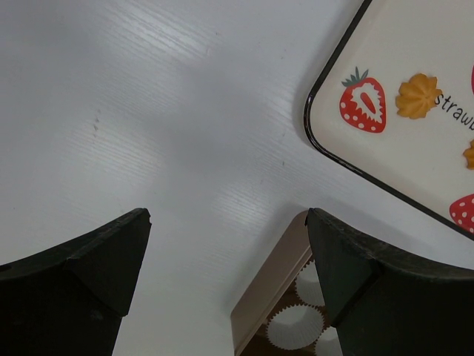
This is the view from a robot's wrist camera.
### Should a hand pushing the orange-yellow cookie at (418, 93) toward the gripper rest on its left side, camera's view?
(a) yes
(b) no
(b)

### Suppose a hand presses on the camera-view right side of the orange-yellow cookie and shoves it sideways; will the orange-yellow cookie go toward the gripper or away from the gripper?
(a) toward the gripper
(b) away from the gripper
(a)

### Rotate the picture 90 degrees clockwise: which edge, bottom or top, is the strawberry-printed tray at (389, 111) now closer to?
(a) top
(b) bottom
(b)

